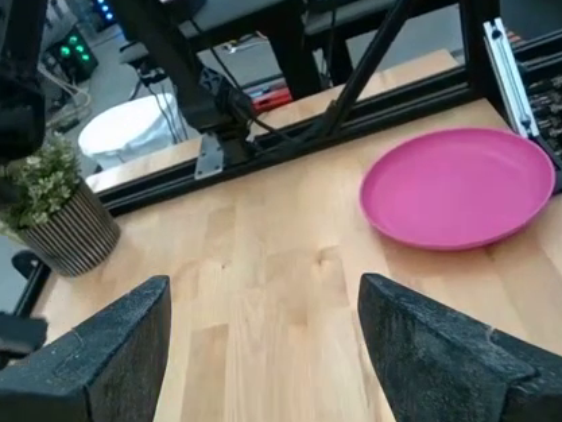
Q: Need depth of point (379, 166) from the camera.
A: 267.6 centimeters B: 98.2 centimeters C: 162.1 centimeters D: 59.5 centimeters
A: D
Q: Need depth of point (310, 379) from the camera.
A: 42.6 centimeters B: 6.6 centimeters C: 22.8 centimeters D: 12.2 centimeters
A: A
Q: Need depth of point (173, 194) from the camera.
A: 108.3 centimeters B: 75.0 centimeters
A: B
Q: Need depth of point (317, 165) from the camera.
A: 147.9 centimeters B: 322.3 centimeters C: 67.9 centimeters
A: C
Q: Need depth of point (138, 147) from the camera.
A: 156.7 centimeters B: 102.8 centimeters
A: A
Q: Need depth of point (267, 333) from the camera.
A: 22.4 centimeters B: 104.0 centimeters C: 48.2 centimeters
A: C
Q: What depth would a depth sensor at the camera report for point (515, 239)?
A: 83.9 centimeters B: 149.4 centimeters C: 265.9 centimeters D: 47.1 centimeters
A: D
Q: Judging from the image, how far is point (310, 379) from point (515, 239)?
A: 11.8 centimeters B: 36.7 centimeters C: 25.1 centimeters D: 17.2 centimeters
A: C
